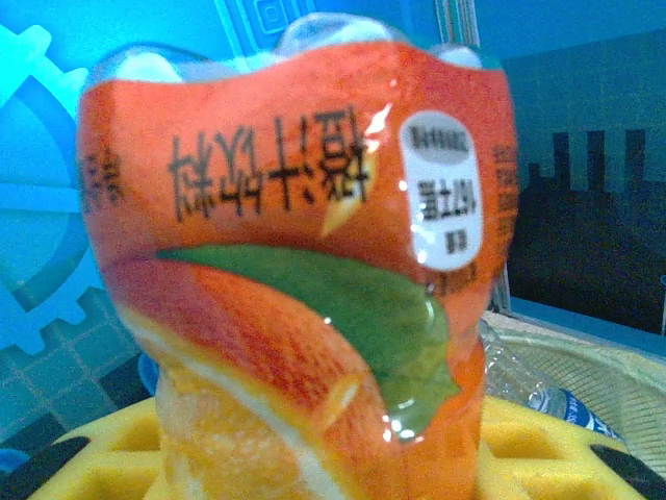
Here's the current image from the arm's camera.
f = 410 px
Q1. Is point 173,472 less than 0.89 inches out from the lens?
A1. No.

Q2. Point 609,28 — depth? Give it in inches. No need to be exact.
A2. 18 inches.

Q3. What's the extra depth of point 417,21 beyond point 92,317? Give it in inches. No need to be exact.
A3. 7 inches behind.

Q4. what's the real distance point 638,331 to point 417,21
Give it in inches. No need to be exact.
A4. Roughly 22 inches.

